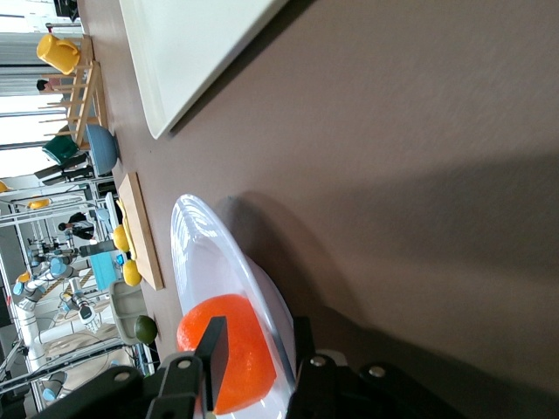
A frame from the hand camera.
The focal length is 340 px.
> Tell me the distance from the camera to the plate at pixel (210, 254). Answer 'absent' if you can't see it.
26.2 cm
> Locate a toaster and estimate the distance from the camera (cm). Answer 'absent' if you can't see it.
absent
